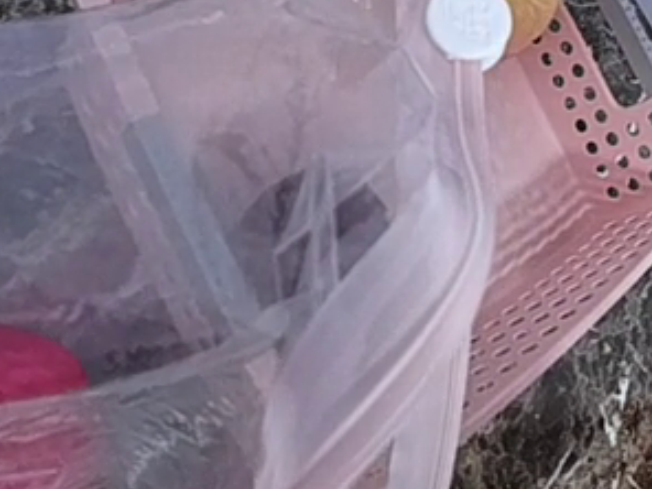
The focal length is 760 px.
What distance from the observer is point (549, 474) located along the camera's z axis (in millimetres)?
391

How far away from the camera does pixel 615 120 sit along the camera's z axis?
411 millimetres

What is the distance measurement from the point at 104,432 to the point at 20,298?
65 millimetres

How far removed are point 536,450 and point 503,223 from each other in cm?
12.4

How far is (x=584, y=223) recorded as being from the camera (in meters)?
0.430

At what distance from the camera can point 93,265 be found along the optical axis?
282 millimetres

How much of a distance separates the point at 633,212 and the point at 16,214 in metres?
0.327

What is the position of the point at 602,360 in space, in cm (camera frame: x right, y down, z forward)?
(16.5, 7.1, 43.0)

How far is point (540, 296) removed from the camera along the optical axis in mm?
361

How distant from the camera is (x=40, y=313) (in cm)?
26.7

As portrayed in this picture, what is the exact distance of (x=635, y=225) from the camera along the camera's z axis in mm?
395

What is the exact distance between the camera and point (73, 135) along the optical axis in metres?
0.294

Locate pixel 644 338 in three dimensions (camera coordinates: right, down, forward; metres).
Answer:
(0.205, 0.064, 0.457)

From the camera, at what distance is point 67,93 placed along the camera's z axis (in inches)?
11.62

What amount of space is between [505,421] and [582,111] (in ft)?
0.599

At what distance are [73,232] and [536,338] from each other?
19.5 centimetres

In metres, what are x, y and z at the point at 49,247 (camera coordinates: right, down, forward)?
(-0.107, 0.003, 0.279)
